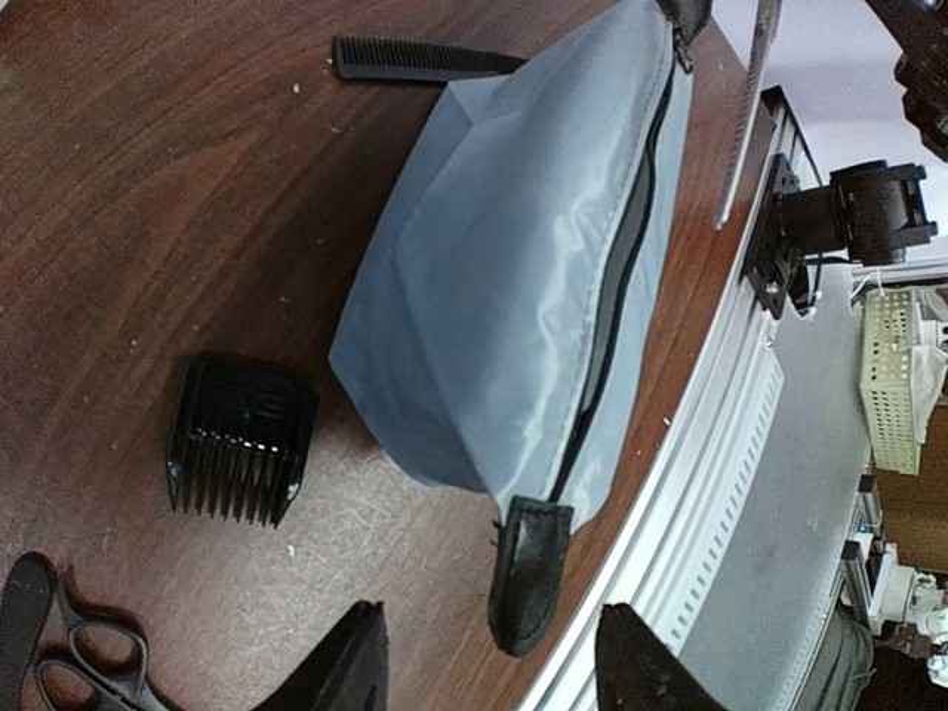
Question: To line the scissors up horizontally with the grey pouch in the image, which way should it slide, left or right?
Answer: right

Question: Reading the picture downward from its upper edge, which comes last, the grey pouch or the scissors?
Answer: the scissors

Question: If someone behind the camera can't find the grey pouch, should I say check to the left or right of the scissors?
Answer: right

